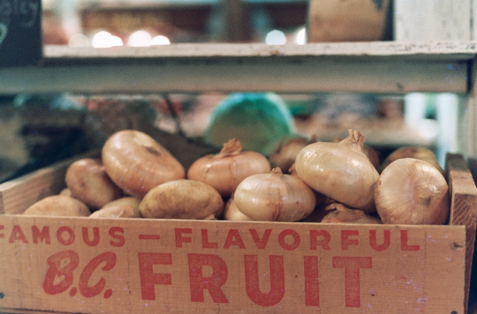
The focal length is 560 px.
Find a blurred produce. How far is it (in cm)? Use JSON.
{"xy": [250, 121], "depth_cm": 84.8}
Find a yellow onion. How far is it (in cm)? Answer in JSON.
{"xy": [339, 171], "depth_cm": 57.1}
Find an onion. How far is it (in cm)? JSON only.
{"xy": [182, 201], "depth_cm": 61.4}
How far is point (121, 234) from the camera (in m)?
0.576
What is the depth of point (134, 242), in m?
0.574
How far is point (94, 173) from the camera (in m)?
0.705
